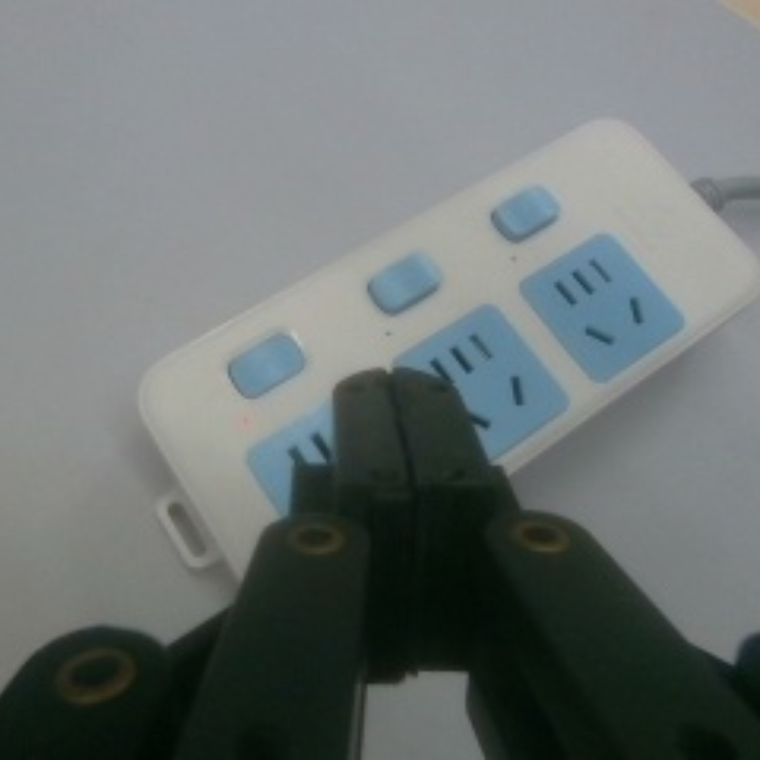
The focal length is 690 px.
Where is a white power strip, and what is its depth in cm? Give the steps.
Pixel: (536, 292)
Opposite edges: (160, 508), (711, 210)
Size in the image = √((711 - 160)² + (508 - 210)²) = 626 px
Actual size ≈ 17.6 cm
Distance from the camera = focal length × actual size / size in the image = 690 × 17.6 / 626 = 19.4 cm
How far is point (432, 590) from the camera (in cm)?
8.1
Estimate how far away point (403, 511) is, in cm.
8.1
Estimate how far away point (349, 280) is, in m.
0.181
